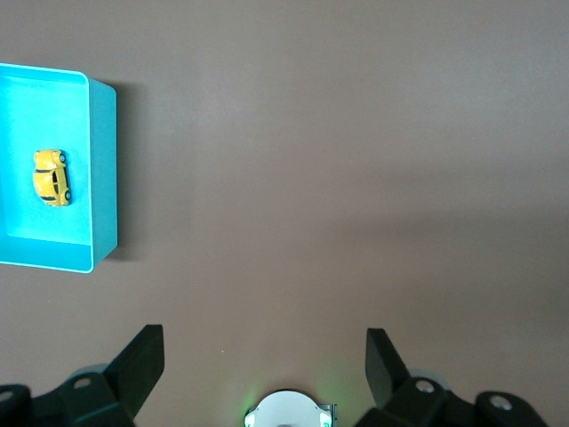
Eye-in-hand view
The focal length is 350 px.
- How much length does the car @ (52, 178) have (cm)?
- 10.1 cm
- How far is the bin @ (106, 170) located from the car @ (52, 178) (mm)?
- 107 mm
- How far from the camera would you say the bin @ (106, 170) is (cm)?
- 59.3 cm
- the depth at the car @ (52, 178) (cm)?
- 60.9 cm
